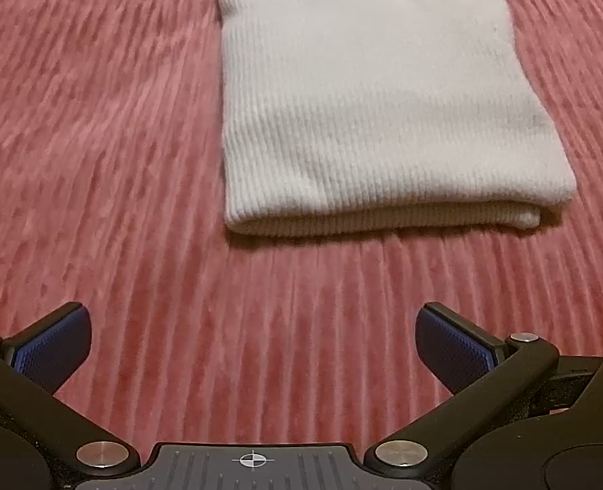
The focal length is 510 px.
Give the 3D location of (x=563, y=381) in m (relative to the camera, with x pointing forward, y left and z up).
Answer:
(0.088, -0.051, -0.028)

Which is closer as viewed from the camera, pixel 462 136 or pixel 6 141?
pixel 462 136

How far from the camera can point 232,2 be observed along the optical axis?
1.128 feet

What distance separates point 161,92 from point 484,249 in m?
0.243

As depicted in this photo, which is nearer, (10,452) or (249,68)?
(10,452)

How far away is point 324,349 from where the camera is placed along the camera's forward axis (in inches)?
10.03

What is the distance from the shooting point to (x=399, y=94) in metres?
0.282

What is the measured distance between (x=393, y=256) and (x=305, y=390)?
0.088 meters

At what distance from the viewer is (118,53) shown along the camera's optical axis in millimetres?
375

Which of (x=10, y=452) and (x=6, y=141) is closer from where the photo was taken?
(x=10, y=452)

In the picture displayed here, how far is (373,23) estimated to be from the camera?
326 mm

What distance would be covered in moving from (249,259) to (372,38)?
0.543 feet

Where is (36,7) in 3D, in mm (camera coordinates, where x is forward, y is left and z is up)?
(395, 249, 221)

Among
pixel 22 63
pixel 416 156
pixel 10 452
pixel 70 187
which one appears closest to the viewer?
pixel 10 452

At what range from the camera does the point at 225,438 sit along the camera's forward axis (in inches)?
9.21

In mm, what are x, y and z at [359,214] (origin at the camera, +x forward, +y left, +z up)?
(277, -32, 16)

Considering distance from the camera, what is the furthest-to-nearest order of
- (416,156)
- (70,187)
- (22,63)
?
(22,63) → (70,187) → (416,156)

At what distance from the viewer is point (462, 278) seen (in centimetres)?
27.2

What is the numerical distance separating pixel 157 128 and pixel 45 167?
0.083m

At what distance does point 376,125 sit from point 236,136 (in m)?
0.079

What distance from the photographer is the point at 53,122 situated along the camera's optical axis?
0.338 meters

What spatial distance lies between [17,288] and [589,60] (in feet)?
1.512

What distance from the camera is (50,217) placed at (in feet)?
0.957
